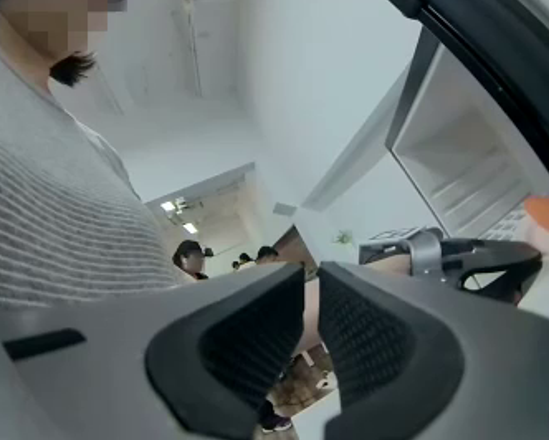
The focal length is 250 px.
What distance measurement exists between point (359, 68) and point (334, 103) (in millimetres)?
292

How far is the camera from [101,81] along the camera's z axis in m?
1.920

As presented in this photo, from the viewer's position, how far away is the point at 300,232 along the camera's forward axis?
2635mm

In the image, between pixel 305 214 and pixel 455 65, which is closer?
pixel 455 65

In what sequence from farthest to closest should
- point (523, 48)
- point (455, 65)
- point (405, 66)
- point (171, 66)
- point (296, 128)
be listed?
point (171, 66) → point (296, 128) → point (405, 66) → point (455, 65) → point (523, 48)

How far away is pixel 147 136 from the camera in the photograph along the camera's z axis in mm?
2384

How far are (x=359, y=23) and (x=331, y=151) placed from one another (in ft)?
2.559

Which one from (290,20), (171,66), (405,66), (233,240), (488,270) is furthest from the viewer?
(233,240)

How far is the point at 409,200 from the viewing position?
1.261 metres

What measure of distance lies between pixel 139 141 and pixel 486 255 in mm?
2794

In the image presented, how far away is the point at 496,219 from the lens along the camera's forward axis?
0.372m

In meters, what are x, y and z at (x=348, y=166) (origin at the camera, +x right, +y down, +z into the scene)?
(0.489, -0.344, 1.594)

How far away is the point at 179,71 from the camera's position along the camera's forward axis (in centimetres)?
227.5

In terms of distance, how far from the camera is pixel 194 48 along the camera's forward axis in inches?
73.99

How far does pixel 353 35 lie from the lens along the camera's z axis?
83.8 cm

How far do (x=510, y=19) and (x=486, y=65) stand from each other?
25 millimetres

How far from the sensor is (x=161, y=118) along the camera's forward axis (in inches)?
95.88

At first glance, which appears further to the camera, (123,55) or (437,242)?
(123,55)

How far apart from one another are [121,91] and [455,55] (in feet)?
9.285

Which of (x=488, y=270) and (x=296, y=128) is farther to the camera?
(x=296, y=128)

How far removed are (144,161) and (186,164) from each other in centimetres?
42.0

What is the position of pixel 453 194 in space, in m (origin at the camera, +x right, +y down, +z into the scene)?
(0.328, -0.030, 0.397)

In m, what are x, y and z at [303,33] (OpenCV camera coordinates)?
(0.145, -1.021, 1.125)
